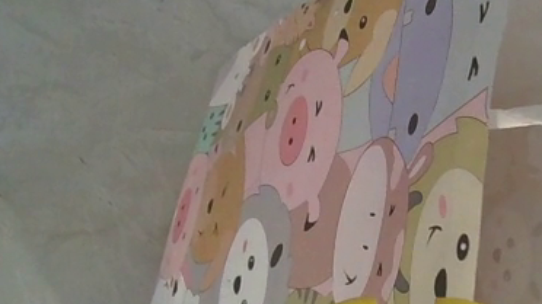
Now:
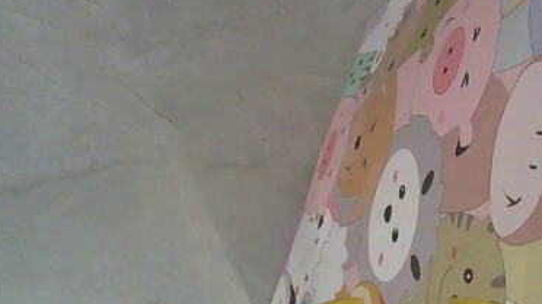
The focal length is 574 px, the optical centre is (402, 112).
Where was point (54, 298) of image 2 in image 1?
out of view
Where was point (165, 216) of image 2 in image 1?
out of view
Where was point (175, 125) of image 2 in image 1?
[5, 199]
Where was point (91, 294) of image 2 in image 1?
out of view
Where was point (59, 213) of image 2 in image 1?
out of view
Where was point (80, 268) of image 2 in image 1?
out of view
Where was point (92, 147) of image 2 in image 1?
out of view
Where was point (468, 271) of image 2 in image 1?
out of view
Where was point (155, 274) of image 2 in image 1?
out of view
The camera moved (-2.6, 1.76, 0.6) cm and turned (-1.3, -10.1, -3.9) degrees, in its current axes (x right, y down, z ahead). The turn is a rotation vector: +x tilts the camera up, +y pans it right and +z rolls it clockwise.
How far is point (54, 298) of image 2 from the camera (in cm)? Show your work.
Same point in image 1: out of view, so can't triangulate
Depth: about 28.8 cm
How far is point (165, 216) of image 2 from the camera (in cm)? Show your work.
Same point in image 1: out of view, so can't triangulate
Depth: about 31.2 cm
